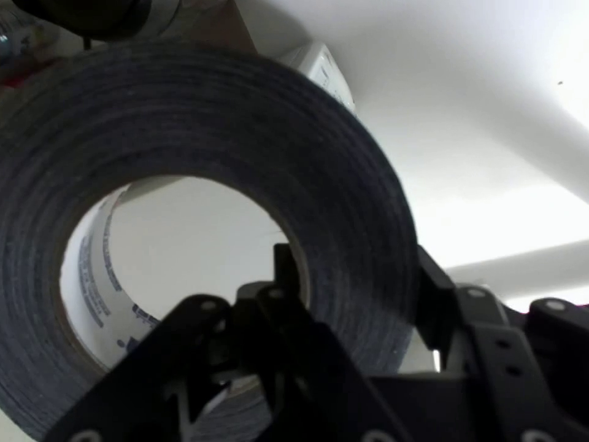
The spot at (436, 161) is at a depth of 61.4 centimeters.
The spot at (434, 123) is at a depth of 58.6 centimeters.
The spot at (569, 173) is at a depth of 59.4 centimeters.
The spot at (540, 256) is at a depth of 67.1 centimeters.
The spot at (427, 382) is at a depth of 9.6 centimeters.
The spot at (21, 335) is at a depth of 13.6 centimeters.
